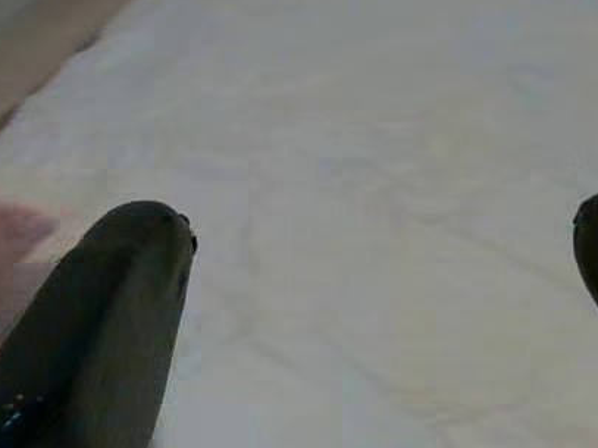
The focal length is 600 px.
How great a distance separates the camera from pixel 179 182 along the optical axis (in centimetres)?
48.9

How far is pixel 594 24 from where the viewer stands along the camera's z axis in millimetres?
550

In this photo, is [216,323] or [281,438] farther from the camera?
[216,323]

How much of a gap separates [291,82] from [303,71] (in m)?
0.026

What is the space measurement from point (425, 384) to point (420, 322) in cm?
3.8

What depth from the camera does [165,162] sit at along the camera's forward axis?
1.710ft

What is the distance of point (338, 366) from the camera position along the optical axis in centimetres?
31.0

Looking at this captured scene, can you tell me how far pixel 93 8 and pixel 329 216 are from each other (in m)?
0.720

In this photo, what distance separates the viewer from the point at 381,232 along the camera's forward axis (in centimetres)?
38.3

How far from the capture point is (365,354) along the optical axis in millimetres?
311

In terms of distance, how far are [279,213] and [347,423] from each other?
0.178 meters

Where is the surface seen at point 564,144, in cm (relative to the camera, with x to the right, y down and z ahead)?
(19.2, -5.7, 41.5)

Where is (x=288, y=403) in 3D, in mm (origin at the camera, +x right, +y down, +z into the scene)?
(-5, 88, 300)

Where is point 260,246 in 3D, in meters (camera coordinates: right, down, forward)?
(-0.025, 0.015, 0.401)

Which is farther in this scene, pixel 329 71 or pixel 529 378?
pixel 329 71

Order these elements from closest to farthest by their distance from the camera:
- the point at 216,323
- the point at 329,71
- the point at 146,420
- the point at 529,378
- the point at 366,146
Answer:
the point at 146,420, the point at 529,378, the point at 216,323, the point at 366,146, the point at 329,71

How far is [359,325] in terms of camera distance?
0.328m

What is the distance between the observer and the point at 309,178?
17.84 inches

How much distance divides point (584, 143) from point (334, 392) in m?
0.260

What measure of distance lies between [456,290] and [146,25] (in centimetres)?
67.8

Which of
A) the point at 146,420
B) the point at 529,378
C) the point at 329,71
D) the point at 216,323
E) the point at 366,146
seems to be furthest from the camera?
the point at 329,71

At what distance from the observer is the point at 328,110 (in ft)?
1.742
